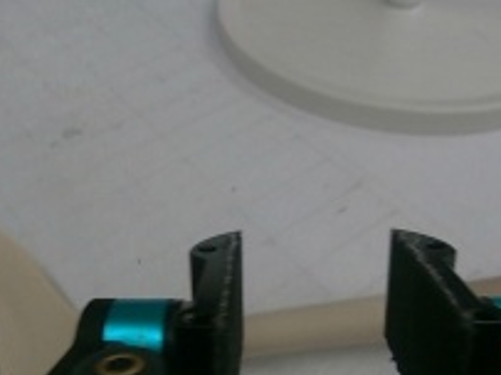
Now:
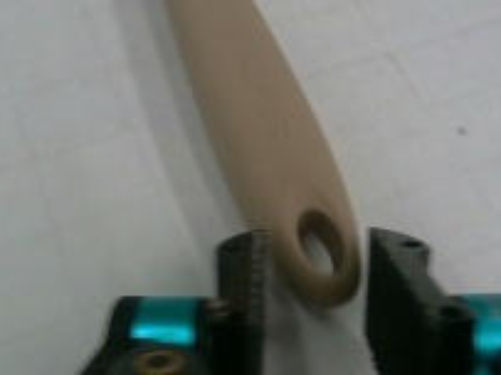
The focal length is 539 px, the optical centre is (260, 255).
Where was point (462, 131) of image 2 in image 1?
[234, 189]
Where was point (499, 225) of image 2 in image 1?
[262, 233]
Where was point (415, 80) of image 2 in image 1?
[202, 169]
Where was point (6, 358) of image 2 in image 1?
out of view
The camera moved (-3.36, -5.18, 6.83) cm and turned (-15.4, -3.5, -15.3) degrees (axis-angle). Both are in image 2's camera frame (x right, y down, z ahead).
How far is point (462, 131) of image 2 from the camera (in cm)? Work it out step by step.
In image 1: (234, 189)
Lens distortion: small
Without the rotation = (234, 189) rotated by (15.4, 3.5, 15.3) degrees = (306, 34)
Parallax in x = 306 - 462 = -156 px
Pixels from centre = 306 - 260 = 46 px
Depth = (focal length * move right - pixels from centre * move ahead) / parallax = (539 * (-3.36) - 46 * 6.83) / (-156) = (-1811.04 - 314.18) / (-156) = -2125.22 / (-156) = 13.6 cm
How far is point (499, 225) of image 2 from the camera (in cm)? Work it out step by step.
In image 1: (262, 233)
Lens distortion: small
Without the rotation = (262, 233) rotated by (15.4, 3.5, 15.3) degrees = (322, 90)
Parallax in x = 322 - 499 = -177 px
Pixels from centre = 322 - 260 = 62 px
Depth = (focal length * move right - pixels from centre * move ahead) / parallax = (539 * (-3.36) - 62 * 6.83) / (-177) = (-1811.04 - 423.46) / (-177) = -2234.5 / (-177) = 12.6 cm
